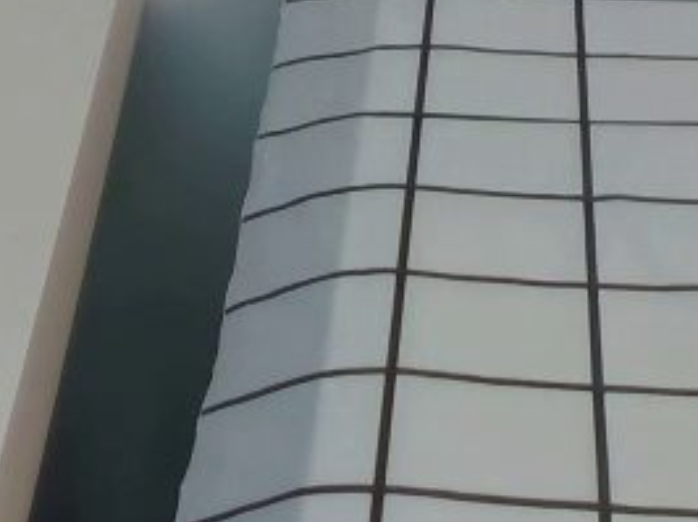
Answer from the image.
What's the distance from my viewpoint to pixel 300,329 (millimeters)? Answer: 363 millimeters.
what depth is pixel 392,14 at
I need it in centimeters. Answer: 48.3 centimeters.
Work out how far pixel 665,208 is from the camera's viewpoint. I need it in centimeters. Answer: 40.1 centimeters.
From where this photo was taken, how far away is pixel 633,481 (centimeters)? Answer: 32.2 centimeters.
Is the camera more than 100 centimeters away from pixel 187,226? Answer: No.
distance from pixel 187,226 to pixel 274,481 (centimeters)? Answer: 28.6 centimeters.
